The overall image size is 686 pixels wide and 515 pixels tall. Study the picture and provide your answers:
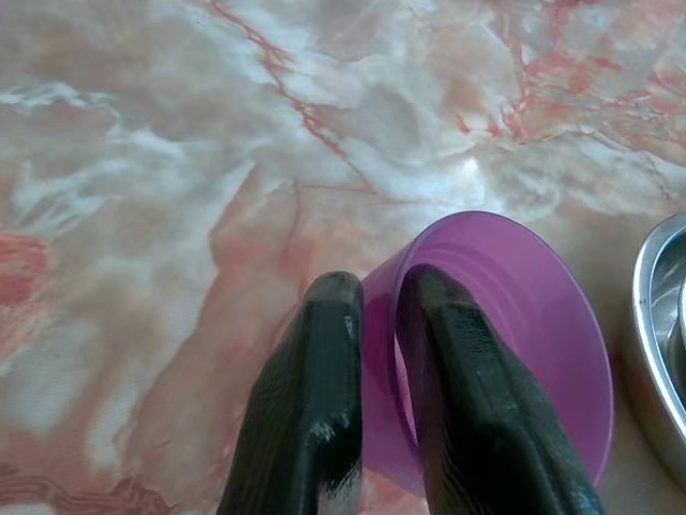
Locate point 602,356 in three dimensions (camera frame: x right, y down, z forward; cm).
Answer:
(7.4, 2.9, 12.6)

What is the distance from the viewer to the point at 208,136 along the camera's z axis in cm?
23.4

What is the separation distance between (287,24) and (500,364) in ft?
1.014

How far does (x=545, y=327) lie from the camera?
138 millimetres

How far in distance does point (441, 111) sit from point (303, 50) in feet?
0.332

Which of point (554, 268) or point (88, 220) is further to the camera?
point (88, 220)

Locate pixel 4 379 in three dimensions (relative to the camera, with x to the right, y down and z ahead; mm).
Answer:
(-123, 44, 154)

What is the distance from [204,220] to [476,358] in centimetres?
17.0

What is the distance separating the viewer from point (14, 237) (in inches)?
7.19

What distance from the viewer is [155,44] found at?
0.871ft

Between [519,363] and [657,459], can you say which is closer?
[519,363]

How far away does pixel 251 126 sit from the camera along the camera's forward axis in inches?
9.64

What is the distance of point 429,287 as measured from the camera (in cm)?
8.5

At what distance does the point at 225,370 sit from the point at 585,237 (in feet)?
0.698

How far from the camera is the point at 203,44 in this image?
0.902 ft

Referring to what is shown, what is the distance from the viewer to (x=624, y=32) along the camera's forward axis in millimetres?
424

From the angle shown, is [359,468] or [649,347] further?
[649,347]

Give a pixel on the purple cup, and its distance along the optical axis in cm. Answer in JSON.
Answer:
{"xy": [513, 310], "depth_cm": 14.3}
